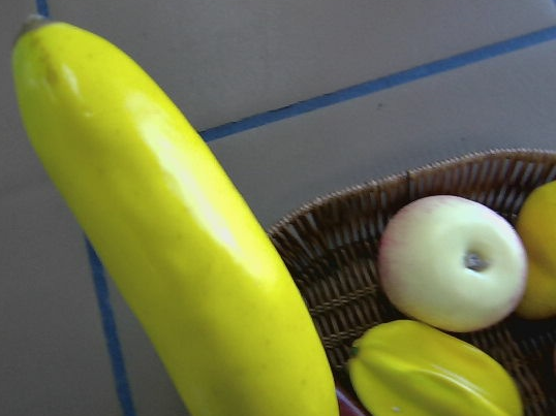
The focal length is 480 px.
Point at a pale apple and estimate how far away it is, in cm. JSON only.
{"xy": [451, 254], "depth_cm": 26.6}
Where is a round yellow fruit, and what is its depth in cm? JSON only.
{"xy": [536, 220], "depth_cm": 27.9}
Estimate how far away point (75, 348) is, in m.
0.359
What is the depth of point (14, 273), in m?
0.375
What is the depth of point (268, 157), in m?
0.370
